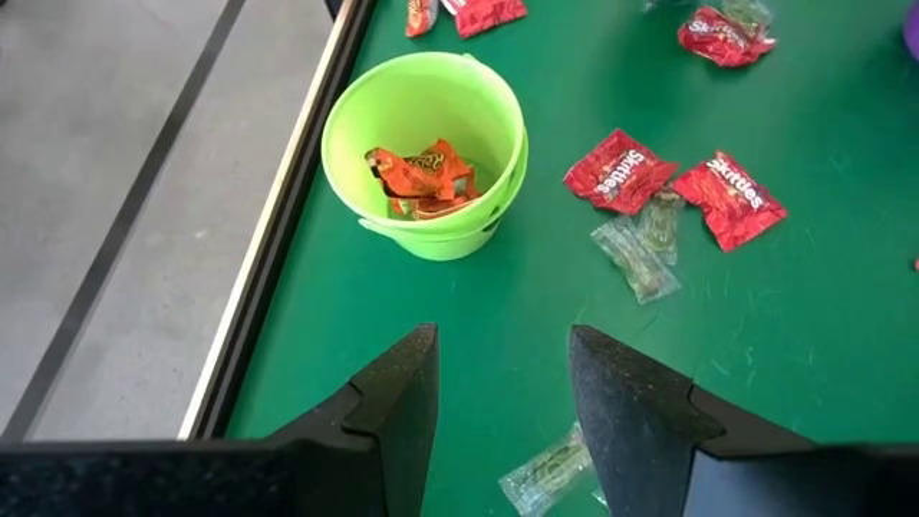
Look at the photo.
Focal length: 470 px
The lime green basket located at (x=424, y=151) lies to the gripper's left.
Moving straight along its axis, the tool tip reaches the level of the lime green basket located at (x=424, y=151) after 335 mm.
